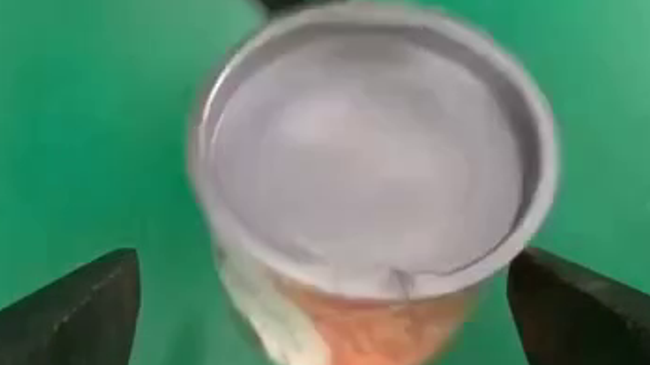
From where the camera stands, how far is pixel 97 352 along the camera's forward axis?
84 mm

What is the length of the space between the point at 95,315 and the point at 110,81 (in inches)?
4.16

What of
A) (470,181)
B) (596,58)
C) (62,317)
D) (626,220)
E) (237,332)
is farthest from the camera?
(596,58)

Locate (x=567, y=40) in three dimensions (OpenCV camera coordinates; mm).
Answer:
(77, -45, 198)

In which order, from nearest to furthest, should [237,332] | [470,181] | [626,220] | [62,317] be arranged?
[62,317] < [470,181] < [237,332] < [626,220]

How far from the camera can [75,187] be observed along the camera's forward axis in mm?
154

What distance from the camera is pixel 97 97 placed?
0.169 m

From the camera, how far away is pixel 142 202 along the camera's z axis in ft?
0.506

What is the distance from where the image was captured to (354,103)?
0.105 m

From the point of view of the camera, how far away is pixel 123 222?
5.93 inches

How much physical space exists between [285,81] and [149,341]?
0.071 m

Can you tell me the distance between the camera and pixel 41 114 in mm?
164

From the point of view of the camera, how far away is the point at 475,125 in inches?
4.02

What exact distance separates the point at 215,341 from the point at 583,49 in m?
0.145

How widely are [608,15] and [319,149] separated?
0.150 meters

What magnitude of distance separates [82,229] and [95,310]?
0.072m

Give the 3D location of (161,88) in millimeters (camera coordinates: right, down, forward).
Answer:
(-48, -27, 172)

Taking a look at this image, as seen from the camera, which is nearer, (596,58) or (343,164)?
(343,164)

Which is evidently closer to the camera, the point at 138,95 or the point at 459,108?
the point at 459,108

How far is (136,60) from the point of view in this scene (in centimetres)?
17.7

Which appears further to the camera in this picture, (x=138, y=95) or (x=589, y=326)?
(x=138, y=95)

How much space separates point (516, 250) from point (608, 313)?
0.014 m

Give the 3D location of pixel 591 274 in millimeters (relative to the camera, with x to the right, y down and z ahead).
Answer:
(41, 14, 96)
